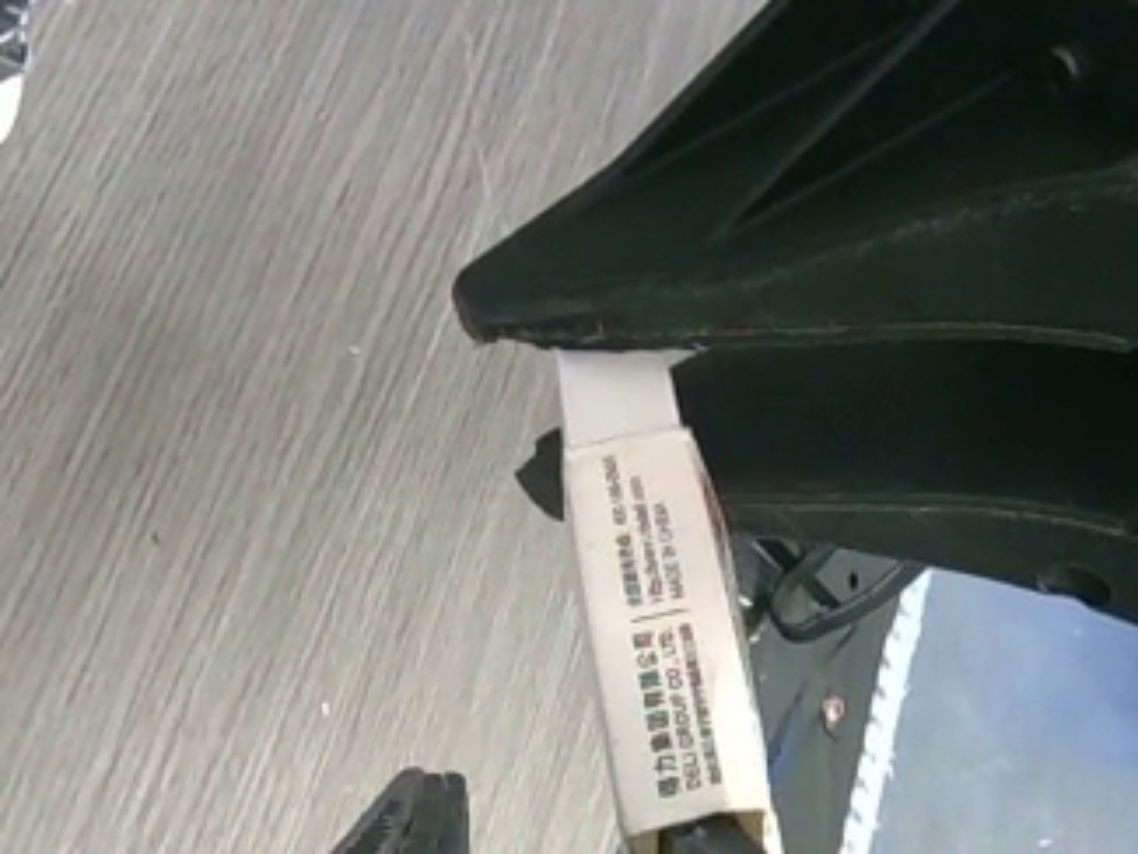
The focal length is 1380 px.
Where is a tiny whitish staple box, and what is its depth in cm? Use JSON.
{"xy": [681, 719], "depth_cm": 13.8}
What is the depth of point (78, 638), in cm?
24.4
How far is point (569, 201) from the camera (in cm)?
18.3
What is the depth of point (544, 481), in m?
0.202
